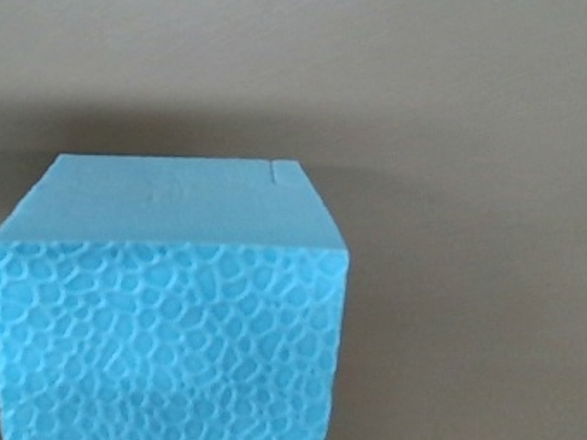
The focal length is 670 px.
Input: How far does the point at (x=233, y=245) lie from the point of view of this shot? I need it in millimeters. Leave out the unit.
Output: 114
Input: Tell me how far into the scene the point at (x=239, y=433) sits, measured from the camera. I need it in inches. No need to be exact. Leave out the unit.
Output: 5
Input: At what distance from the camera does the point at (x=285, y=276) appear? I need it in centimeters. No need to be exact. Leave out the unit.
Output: 12
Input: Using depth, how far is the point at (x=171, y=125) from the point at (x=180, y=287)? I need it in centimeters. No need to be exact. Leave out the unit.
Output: 8
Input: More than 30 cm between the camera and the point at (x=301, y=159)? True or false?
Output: False
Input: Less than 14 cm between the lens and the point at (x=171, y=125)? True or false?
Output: False
